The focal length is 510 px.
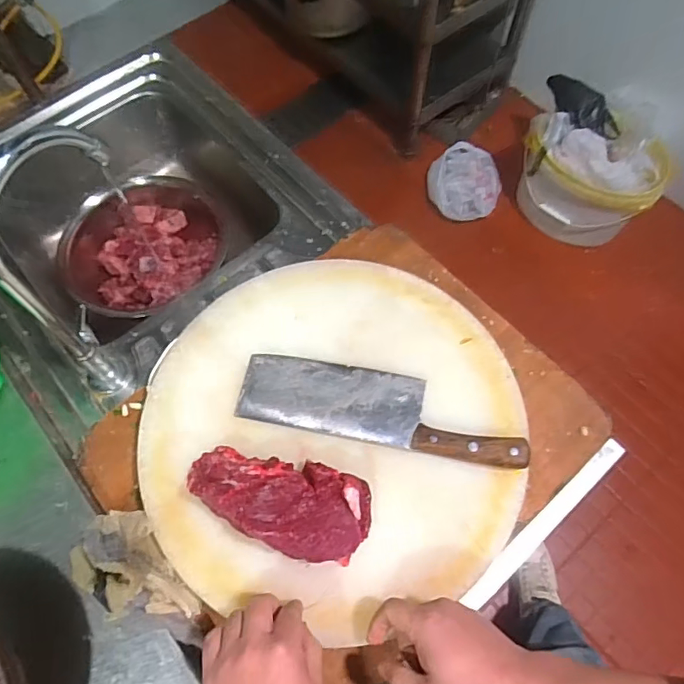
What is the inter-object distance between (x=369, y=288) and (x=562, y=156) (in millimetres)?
1163

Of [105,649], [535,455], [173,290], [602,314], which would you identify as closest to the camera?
[105,649]

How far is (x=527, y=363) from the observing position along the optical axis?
640mm

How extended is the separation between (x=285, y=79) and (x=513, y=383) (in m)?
1.90

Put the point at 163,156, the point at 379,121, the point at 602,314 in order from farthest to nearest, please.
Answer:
the point at 379,121 > the point at 602,314 > the point at 163,156

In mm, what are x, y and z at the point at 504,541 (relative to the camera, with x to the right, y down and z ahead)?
(168, 207, 532)

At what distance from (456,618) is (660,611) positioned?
1551mm

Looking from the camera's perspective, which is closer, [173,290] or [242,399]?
[242,399]

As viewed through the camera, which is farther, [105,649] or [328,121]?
[328,121]

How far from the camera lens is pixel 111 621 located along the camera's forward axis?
49.8 centimetres

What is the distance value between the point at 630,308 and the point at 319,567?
1419mm

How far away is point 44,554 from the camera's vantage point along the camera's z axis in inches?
21.07

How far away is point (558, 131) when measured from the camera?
150.2 cm

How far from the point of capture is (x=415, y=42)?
63.07 inches

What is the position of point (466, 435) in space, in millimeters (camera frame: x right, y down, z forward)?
(132, 99, 544)

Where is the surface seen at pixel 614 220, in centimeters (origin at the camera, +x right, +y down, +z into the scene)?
(81.3, -36.3, 152.8)

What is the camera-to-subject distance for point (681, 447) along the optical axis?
1.65 metres

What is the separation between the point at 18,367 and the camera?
2.197ft

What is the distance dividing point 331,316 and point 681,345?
4.468 feet

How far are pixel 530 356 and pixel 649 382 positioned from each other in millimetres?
1200

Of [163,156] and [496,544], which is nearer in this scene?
[496,544]

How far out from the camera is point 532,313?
1884 millimetres

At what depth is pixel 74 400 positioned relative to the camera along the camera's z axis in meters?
0.66
